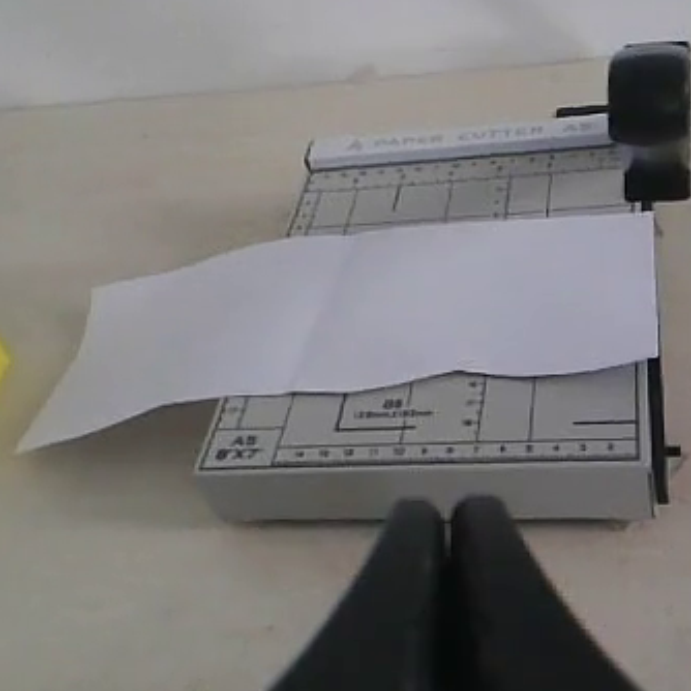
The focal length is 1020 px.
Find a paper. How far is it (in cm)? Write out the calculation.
Position in the image: (491, 298)
Edge pixels: (77, 355), (655, 274)
Size in pixels = √((655 - 77)² + (355 - 274)²) = 584 px
Real size ≈ 27.1 cm
Depth = focal length · real size / size in pixels = 1020 · 27.1 / 584 = 47.3 cm
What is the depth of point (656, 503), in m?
0.396
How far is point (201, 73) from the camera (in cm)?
71.9
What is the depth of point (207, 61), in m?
0.711
